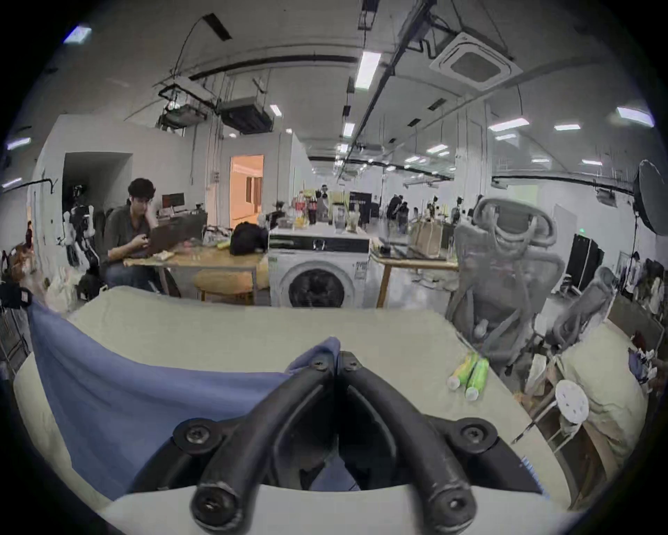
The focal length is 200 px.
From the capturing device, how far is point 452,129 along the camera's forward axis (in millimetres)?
4588

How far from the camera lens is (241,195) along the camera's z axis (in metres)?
5.263

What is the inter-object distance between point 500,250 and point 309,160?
7250 millimetres

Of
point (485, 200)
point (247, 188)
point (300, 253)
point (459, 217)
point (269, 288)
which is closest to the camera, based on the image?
point (485, 200)

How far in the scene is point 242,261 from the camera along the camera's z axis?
949 mm

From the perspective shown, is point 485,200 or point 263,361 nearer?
point 263,361

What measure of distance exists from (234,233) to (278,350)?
2.449 feet

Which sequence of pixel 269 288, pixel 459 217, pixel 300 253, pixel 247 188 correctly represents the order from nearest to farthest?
pixel 300 253
pixel 269 288
pixel 459 217
pixel 247 188

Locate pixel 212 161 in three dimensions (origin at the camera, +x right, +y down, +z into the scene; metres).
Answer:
(-3.537, -3.095, 4.541)

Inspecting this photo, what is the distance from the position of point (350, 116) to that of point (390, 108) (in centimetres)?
146.7

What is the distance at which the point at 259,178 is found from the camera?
5185 millimetres

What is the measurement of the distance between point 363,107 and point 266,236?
6622 millimetres

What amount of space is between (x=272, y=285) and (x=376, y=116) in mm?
7364

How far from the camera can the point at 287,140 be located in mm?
4949

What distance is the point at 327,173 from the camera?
680.7 centimetres

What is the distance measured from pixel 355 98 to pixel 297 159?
280.0cm

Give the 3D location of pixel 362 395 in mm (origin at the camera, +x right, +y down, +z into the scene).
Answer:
(11, 52, 70)

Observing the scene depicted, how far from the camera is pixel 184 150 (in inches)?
153.30

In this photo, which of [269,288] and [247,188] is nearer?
[269,288]

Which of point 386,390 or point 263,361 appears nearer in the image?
point 386,390

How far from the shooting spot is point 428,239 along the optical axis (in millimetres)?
1109

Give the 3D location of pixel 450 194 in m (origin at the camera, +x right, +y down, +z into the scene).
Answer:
(3.774, -2.392, 5.439)

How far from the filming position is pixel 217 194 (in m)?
5.072
